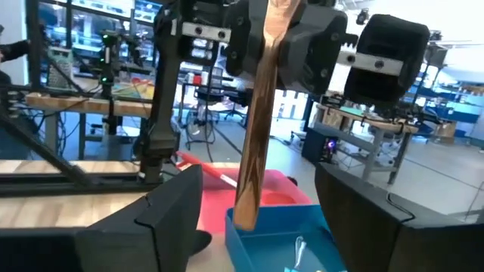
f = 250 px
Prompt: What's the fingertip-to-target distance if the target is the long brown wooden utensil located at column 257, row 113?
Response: About 41 mm from the long brown wooden utensil located at column 257, row 113.

